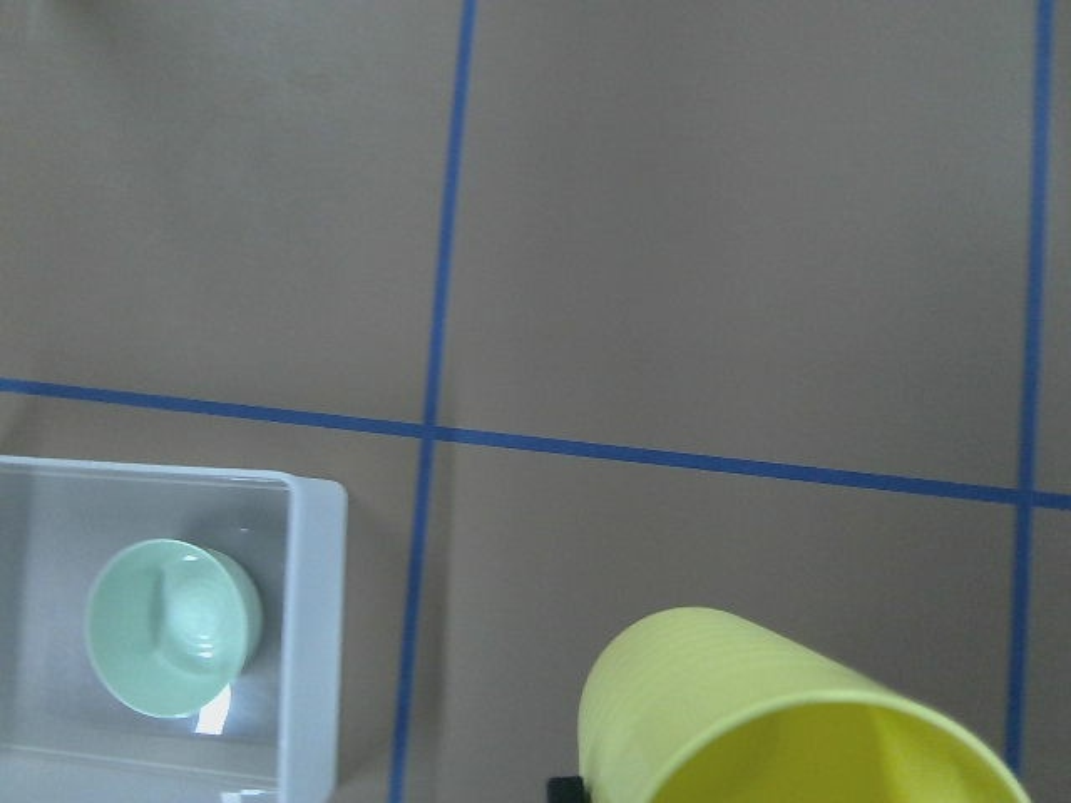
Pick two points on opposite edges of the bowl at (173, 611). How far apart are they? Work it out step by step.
Physical size ≈ 12.2 cm
Edge pixels: (88, 604), (251, 655)
Size in pixels = √((251 - 88)² + (655 - 604)²) = 171 px
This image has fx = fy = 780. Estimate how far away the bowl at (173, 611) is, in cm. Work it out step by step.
Distance = focal length · physical size / size in pixels = 780 · 12.2 / 171 = 55.6 cm
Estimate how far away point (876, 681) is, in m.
0.513
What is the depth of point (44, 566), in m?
0.599
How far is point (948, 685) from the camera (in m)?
0.507
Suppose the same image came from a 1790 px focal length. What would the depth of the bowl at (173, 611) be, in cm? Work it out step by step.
Distance = focal length · physical size / size in pixels = 1790 · 12.2 / 171 = 127.7 cm
